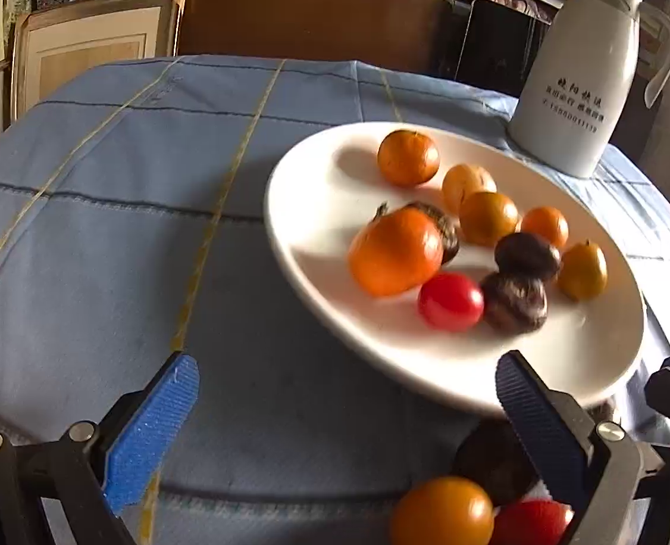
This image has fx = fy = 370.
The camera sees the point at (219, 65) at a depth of 447 mm.
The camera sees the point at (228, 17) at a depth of 865 mm.
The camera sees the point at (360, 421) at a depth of 151 mm.
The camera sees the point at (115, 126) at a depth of 292 mm.
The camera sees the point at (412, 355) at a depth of 162 mm.
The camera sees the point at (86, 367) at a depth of 141 mm.
